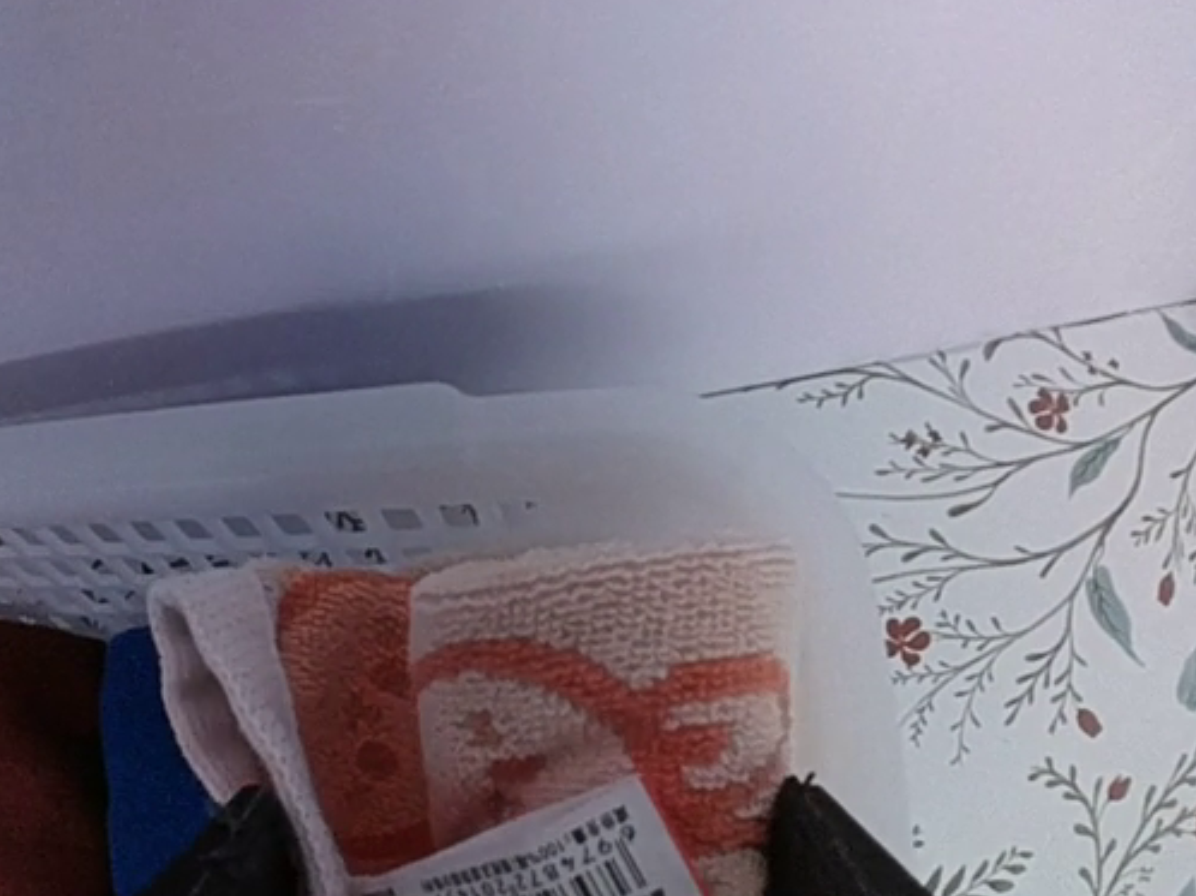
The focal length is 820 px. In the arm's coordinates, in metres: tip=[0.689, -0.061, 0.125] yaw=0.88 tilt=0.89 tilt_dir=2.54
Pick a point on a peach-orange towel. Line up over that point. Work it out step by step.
Peach-orange towel: at (575, 668)
Spot straight below the gripper: (531, 830)
Gap right in the picture ≈ 0.007 m
Gap up in the picture ≈ 0.019 m
Picture right, in the arm's axes = (cos(yaw), sin(yaw)) = (cos(0.88), sin(0.88)) = (0.637, 0.771)
Picture up, in the arm's axes = (-sin(yaw), cos(yaw)) = (-0.771, 0.637)
Move = gap right * picture right + gap up * picture up = 0.007 * (0.637, 0.771) + 0.019 * (-0.771, 0.637) = (-0.010, 0.017) m
Target = tip + move = (0.689, -0.061) + (-0.010, 0.017) = (0.679, -0.044) m
Length of the move = sqrt((-0.010)^2 + 0.017^2) = 0.01972 m
Lined up before moving (within 0.02 m)? 0.01972 < 0.02, so yes
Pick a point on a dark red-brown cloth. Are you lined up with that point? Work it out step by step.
Dark red-brown cloth: at (10, 793)
Spot straight below the gripper: (531, 830)
Gap right in the picture ≈ -0.129 m
Gap up in the picture ≈ -0.008 m (measured parallel to the ground, though from here the point appears above the landing spot)
Picture right, in the arm's axes = (cos(yaw), sin(yaw)) = (cos(0.88), sin(0.88)) = (0.637, 0.771)
Picture up, in the arm's axes = (-sin(yaw), cos(yaw)) = (-0.771, 0.637)
Move = gap right * picture right + gap up * picture up = -0.129 * (0.637, 0.771) + (-0.008) * (-0.771, 0.637) = (-0.076, -0.105) m
Target = tip + move = (0.689, -0.061) + (-0.076, -0.105) = (0.613, -0.166) m
Length of the move = sqrt((-0.076)^2 + (-0.105)^2) = 0.130 m
Lined up (within 0.02 m)? 0.130 >= 0.02, so no
